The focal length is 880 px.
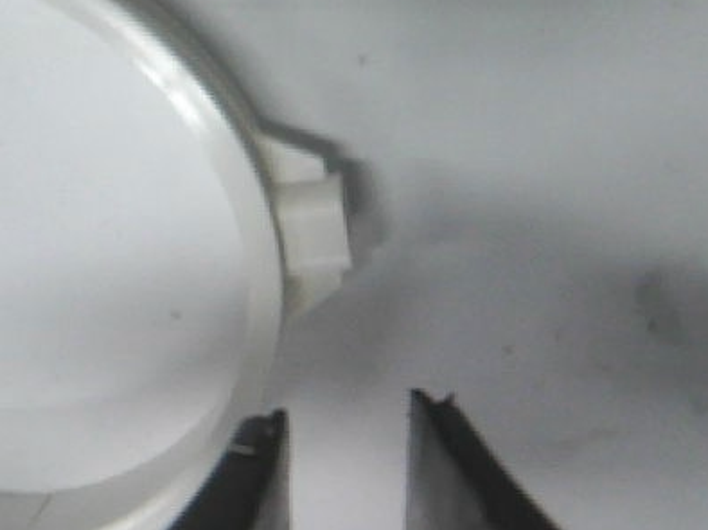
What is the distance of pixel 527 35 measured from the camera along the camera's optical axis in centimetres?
15.7

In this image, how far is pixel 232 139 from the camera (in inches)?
5.70

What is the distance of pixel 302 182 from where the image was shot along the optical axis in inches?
6.04

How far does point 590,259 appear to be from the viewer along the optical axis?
0.171m

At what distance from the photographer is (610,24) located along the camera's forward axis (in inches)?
6.16

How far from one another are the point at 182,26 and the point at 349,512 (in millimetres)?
105

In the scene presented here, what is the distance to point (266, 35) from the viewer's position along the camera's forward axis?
0.519ft

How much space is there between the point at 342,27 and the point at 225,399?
0.240 feet

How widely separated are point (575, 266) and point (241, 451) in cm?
9.3

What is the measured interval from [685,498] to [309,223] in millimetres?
100

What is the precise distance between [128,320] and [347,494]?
0.193 ft

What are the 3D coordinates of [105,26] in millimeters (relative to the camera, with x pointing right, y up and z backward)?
(-40, 38, -139)

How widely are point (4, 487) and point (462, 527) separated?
12.7 centimetres

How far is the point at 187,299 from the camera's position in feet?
0.574

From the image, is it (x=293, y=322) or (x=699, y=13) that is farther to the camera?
(x=293, y=322)

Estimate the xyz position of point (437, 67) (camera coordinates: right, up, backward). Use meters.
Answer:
(0.015, 0.036, -0.160)

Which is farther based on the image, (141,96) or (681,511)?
(681,511)

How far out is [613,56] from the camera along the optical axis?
158 millimetres

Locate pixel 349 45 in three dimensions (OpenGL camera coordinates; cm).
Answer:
(-0.1, 4.0, -15.9)

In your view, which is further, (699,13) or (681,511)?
(681,511)

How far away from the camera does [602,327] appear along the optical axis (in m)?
0.175
